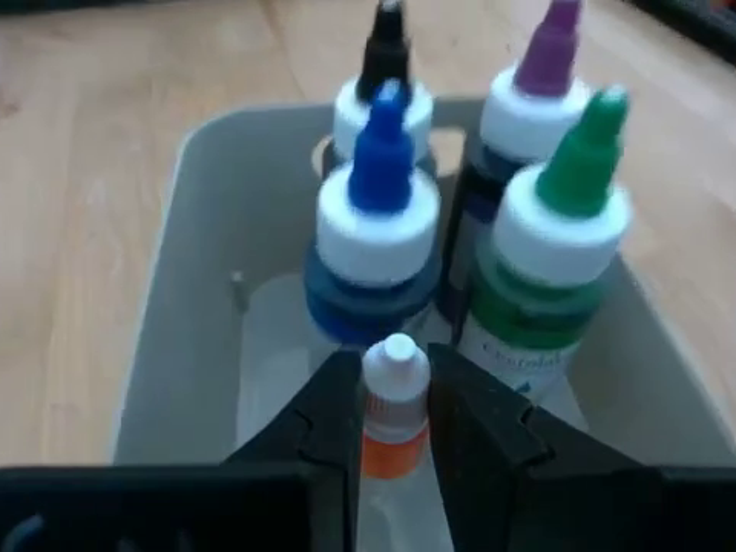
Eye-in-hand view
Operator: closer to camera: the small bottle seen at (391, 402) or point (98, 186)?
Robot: The small bottle seen at (391, 402) is closest.
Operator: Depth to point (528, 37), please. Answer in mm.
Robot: Depth: 386 millimetres.
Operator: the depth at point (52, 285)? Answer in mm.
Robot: I'd estimate 214 millimetres.
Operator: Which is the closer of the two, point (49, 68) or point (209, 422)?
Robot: Should be point (209, 422).
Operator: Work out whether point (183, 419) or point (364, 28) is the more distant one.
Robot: Point (364, 28) is deeper.
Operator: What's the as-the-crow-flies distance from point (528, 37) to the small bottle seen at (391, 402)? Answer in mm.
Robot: Roughly 378 millimetres in a straight line.
